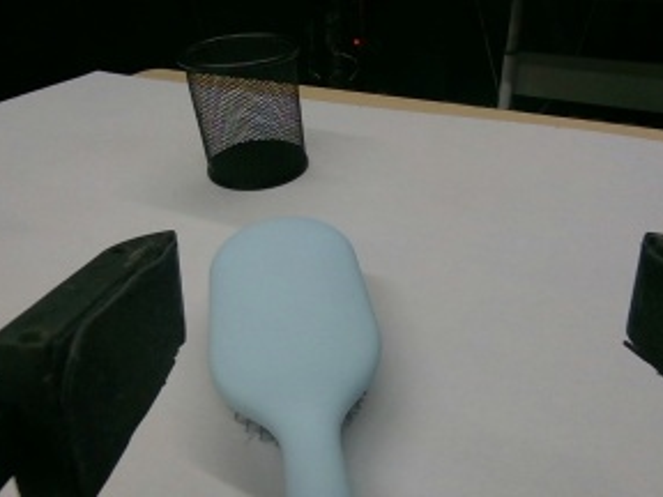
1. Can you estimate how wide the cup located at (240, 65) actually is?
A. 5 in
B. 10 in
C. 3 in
C
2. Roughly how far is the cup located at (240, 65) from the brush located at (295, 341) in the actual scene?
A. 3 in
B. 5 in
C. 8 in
C
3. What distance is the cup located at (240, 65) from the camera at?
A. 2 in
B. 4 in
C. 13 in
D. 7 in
C
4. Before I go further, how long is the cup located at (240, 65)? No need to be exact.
5 in.
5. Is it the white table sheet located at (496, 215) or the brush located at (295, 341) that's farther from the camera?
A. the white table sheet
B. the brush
A
